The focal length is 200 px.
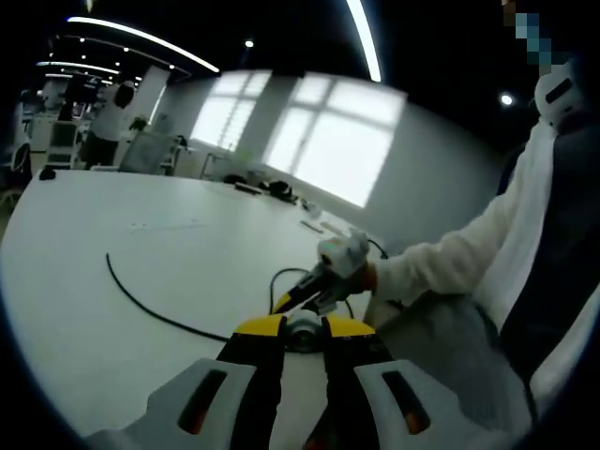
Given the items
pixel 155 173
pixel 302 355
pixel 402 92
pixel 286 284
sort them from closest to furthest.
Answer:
pixel 302 355 → pixel 286 284 → pixel 155 173 → pixel 402 92

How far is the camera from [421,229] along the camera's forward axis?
212.7 centimetres

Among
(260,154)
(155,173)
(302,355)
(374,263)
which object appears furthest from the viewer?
(260,154)

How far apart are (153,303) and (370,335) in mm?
344

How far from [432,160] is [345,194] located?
1.250 metres

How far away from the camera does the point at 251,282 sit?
45.2 cm

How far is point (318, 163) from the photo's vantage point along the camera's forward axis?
259.6cm

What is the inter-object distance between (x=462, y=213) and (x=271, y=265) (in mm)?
2460

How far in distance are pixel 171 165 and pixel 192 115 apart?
1767 millimetres

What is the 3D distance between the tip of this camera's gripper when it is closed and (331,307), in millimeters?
215

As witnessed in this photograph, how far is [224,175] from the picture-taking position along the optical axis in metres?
1.600

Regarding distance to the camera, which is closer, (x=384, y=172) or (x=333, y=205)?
(x=384, y=172)

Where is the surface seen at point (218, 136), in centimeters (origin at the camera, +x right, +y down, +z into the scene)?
(-158.9, -170.3, 323.5)

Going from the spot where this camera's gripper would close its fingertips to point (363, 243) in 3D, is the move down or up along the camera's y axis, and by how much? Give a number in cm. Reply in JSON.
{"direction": "up", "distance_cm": 3.2}

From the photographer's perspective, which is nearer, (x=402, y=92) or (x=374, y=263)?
(x=374, y=263)

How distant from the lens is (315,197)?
8.727ft

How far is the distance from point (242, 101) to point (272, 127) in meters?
0.991

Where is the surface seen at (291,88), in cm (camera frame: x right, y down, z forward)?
(-18.7, -220.6, 261.3)

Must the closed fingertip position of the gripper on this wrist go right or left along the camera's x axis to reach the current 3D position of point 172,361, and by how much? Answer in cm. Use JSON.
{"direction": "left", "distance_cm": 18.0}

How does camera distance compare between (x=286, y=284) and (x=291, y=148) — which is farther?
(x=291, y=148)

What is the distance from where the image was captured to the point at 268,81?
274.7 centimetres

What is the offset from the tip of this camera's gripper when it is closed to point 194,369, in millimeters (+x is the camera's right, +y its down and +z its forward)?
(-40, -10, -69)

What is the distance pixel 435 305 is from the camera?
0.938ft

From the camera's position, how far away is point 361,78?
218.6 centimetres

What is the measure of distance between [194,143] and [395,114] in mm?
3793

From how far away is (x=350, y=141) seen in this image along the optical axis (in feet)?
7.849

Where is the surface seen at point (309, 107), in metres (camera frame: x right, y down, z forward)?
(0.104, -1.757, 2.547)
